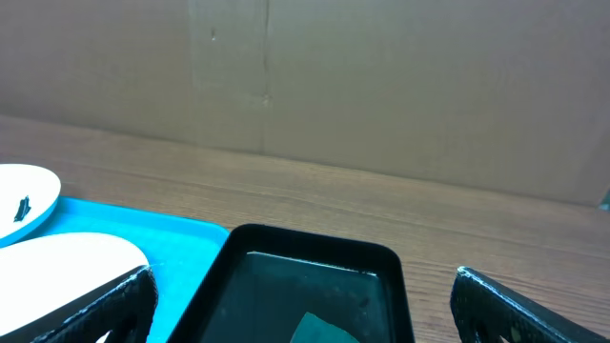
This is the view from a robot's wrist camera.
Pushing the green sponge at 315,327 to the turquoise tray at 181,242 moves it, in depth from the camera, farther
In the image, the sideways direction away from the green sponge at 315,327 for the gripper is left.
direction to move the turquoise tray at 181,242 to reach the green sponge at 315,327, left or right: right
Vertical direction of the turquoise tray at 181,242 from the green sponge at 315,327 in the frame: up
